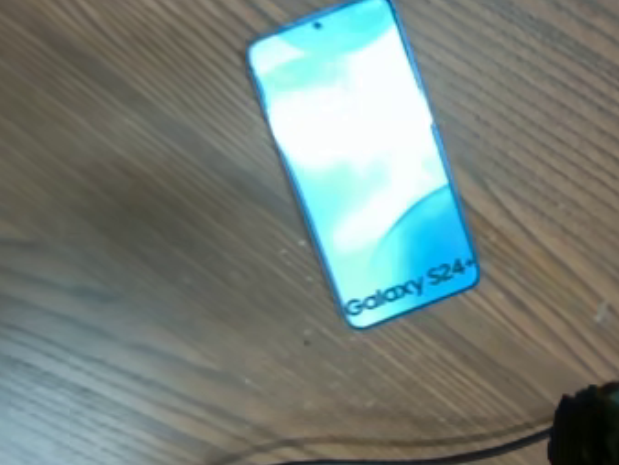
Question: Moving forward 100 millimeters along where it's aimed, does the hand stay short of the phone @ column 332, row 66?
Answer: yes

Question: What horizontal-and-vertical displacement aligns the gripper with the phone @ column 332, row 66 in millimeters? Roughly is fine. Use signs: + is left and up.
Answer: (-41, +11)

